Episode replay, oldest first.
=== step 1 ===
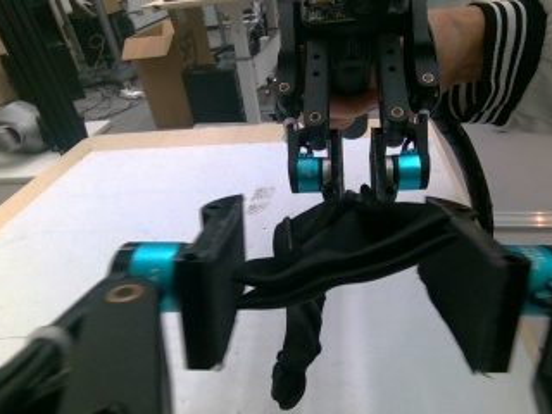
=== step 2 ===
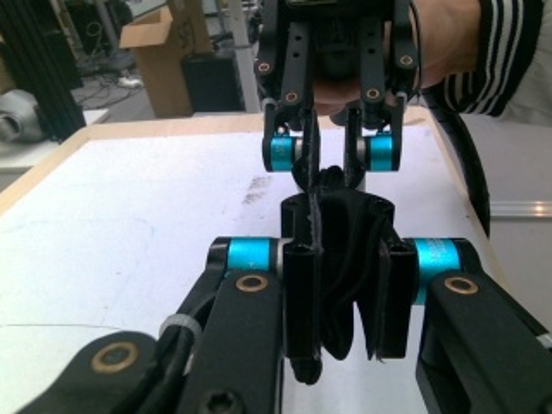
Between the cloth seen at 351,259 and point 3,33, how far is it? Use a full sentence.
The cloth seen at 351,259 lies at a distance from point 3,33 of about 56.8 in.

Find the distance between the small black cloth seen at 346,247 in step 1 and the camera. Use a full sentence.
The camera sees the small black cloth seen at 346,247 in step 1 at a depth of 3.6 in.

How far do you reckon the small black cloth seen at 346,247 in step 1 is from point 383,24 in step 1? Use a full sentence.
The vector from the small black cloth seen at 346,247 in step 1 to point 383,24 in step 1 has a length of 5.2 in.

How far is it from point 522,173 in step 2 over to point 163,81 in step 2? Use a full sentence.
A straight line from point 522,173 in step 2 to point 163,81 in step 2 would be 76.0 in long.

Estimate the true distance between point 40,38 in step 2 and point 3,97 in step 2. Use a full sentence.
Going straight from point 40,38 in step 2 to point 3,97 in step 2 covers 46.4 in.

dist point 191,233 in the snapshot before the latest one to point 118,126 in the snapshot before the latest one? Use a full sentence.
From point 191,233 in the snapshot before the latest one to point 118,126 in the snapshot before the latest one it is 94.7 in.

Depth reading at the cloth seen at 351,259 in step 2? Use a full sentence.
The camera sees the cloth seen at 351,259 in step 2 at a depth of 3.6 in.

